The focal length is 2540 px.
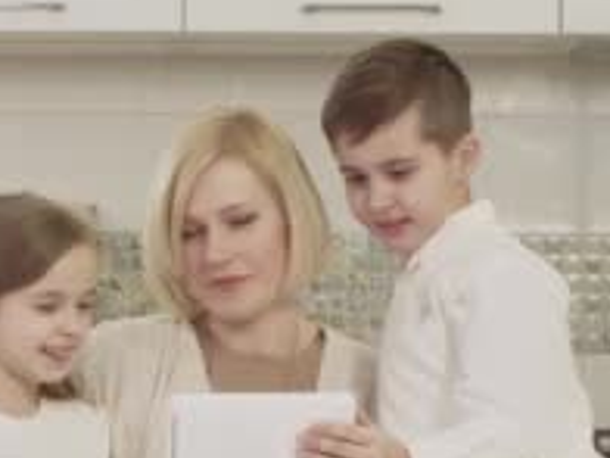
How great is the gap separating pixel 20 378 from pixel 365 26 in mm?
1515

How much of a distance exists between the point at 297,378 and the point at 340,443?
1.66 feet

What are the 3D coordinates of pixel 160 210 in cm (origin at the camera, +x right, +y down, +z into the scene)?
(-16, -2, 272)

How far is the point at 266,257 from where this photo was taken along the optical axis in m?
2.72

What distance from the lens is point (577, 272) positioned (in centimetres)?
446

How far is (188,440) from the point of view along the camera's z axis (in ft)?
7.44

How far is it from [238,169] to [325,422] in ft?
1.63

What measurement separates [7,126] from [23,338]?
179 cm

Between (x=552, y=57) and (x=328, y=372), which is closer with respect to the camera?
(x=328, y=372)

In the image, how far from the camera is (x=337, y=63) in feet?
14.6

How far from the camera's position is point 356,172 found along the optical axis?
2796 mm

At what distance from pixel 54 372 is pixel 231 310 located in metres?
0.20

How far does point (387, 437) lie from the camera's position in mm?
2409

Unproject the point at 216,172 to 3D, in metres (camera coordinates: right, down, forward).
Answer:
(-0.09, -0.06, 2.70)

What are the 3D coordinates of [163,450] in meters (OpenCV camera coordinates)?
(-0.15, 0.24, 2.72)

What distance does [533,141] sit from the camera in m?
4.48

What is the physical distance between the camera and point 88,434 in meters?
2.72

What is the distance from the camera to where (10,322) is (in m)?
2.74

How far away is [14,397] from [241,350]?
25 cm
